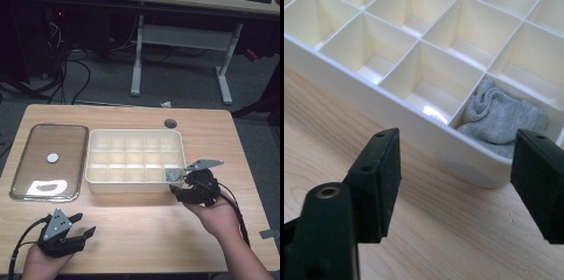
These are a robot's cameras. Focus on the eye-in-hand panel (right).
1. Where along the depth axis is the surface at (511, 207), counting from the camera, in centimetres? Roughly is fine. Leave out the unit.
19
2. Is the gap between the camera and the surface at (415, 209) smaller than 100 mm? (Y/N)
N
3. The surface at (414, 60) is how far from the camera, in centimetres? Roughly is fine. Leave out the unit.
20
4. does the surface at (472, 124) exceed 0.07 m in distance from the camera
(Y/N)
Y
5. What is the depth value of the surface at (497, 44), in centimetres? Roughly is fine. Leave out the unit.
23
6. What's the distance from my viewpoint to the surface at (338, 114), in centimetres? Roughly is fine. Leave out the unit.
23
